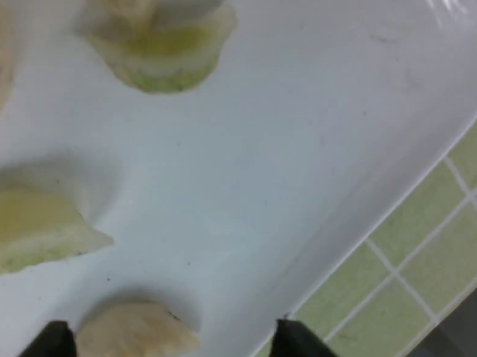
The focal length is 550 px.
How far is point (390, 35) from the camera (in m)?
0.201
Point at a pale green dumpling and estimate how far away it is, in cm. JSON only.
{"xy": [163, 61], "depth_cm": 17.1}
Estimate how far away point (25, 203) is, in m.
0.171
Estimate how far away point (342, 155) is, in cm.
21.5
